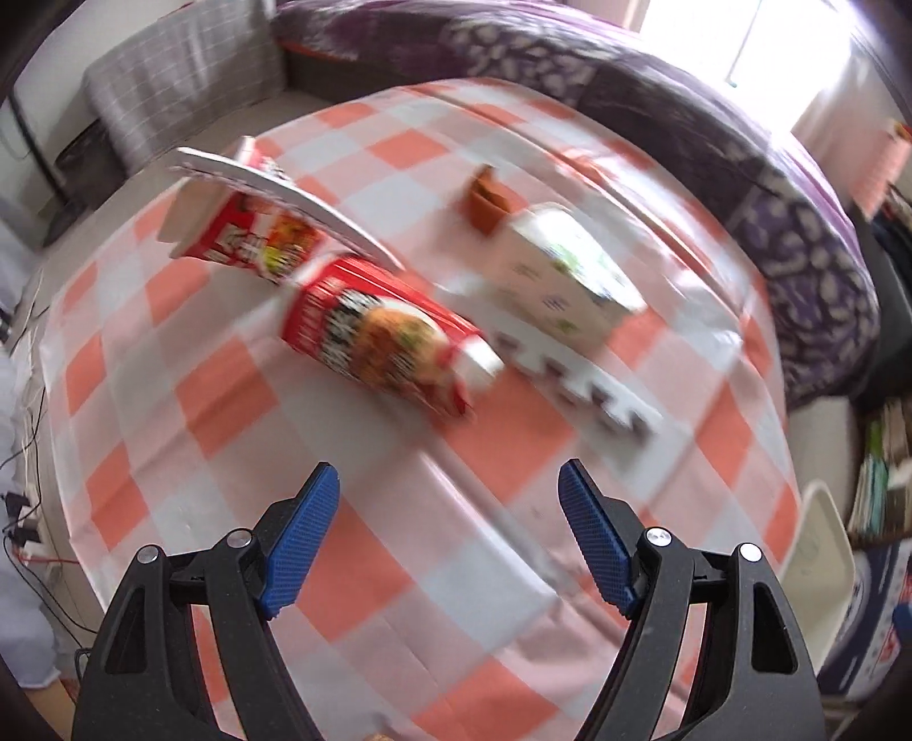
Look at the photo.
Q1. Looking at the front of a transparency of this image, is the white toothed plastic strip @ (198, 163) on the right or left of the red snack packet @ (353, 317)?
A1. left

Q2. Working right-to-left across the frame, which of the red snack packet @ (353, 317) and the white toothed plastic strip gets handled last, the white toothed plastic strip or the red snack packet @ (353, 317)?
A2. the white toothed plastic strip

